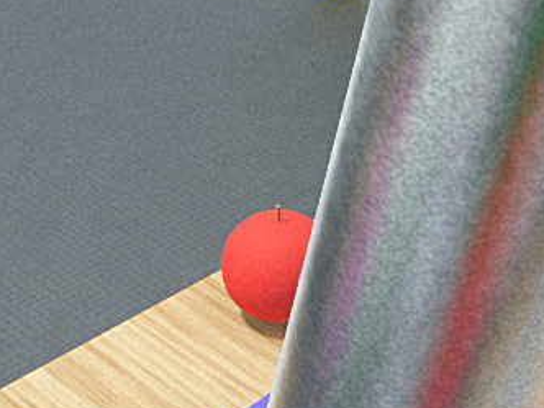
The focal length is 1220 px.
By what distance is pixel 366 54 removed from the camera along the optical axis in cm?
27.3

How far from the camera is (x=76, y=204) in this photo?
2183 millimetres

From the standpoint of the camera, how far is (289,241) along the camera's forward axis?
686 millimetres

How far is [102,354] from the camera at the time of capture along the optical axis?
2.287 feet

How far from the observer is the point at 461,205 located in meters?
0.258

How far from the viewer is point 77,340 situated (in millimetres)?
1855

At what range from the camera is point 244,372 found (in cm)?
68.1

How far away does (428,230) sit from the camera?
0.264 meters

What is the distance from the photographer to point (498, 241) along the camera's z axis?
26.1cm
